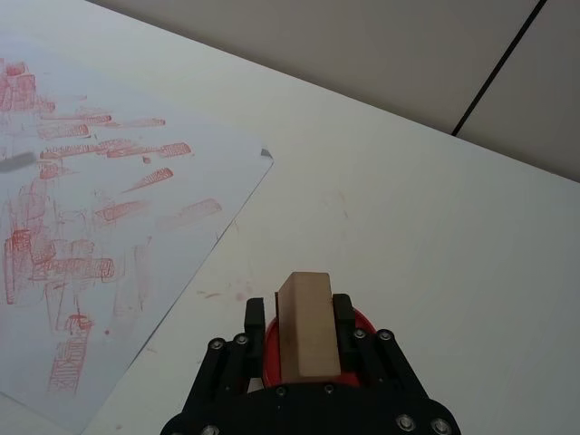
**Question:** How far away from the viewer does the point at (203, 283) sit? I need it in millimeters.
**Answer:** Close to 208 mm.

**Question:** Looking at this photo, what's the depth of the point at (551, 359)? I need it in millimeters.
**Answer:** About 212 mm.

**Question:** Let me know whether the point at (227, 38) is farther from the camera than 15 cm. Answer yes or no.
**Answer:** Yes

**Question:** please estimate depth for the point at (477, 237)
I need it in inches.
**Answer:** I'd say 10.1 in.

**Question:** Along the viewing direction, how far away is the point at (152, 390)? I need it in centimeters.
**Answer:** 17.3 cm, roughly.

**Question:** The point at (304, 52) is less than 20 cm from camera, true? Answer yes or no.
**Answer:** No

